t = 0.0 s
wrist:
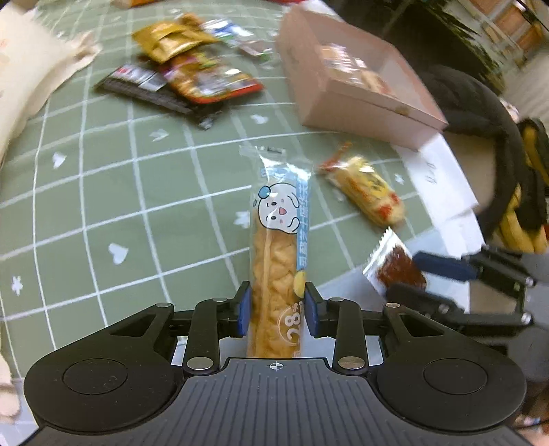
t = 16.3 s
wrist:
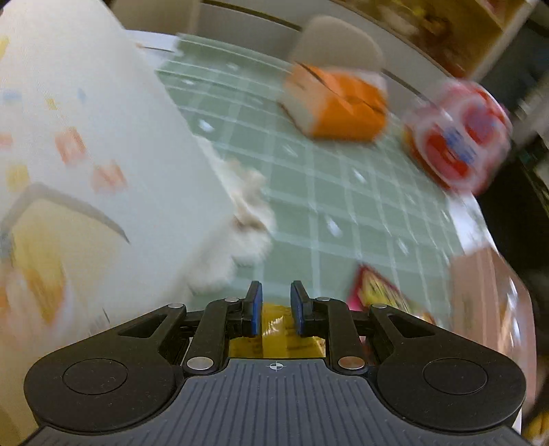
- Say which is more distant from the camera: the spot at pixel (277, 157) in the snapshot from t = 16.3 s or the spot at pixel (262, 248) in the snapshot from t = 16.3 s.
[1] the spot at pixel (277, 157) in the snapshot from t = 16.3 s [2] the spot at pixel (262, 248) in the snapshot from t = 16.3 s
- 1
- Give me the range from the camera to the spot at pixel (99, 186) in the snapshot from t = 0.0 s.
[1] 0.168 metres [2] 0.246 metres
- 1
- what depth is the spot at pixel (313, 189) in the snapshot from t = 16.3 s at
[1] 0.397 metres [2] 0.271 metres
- 2
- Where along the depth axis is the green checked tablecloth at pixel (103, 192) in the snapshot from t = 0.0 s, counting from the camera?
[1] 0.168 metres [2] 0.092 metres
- 1
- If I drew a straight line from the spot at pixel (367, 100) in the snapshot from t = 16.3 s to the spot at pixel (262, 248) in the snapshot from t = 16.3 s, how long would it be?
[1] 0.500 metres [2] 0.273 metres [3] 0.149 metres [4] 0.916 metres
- 2
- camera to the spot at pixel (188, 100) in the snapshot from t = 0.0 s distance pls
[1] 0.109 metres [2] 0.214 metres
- 2
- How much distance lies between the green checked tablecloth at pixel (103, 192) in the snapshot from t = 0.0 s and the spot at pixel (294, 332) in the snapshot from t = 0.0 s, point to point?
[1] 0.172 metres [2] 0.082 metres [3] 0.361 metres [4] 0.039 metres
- 1
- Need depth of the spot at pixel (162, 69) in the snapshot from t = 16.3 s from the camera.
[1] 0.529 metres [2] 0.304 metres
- 2
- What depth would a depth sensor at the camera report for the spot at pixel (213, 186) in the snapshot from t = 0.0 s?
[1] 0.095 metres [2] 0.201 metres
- 2
